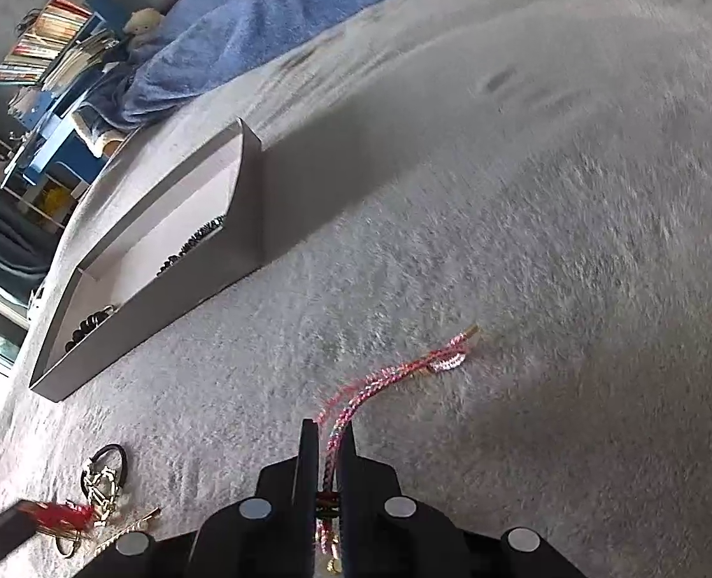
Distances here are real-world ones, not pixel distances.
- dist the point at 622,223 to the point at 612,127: 2.8 inches.
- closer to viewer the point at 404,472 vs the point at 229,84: The point at 404,472.
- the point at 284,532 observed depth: 2.7 inches.
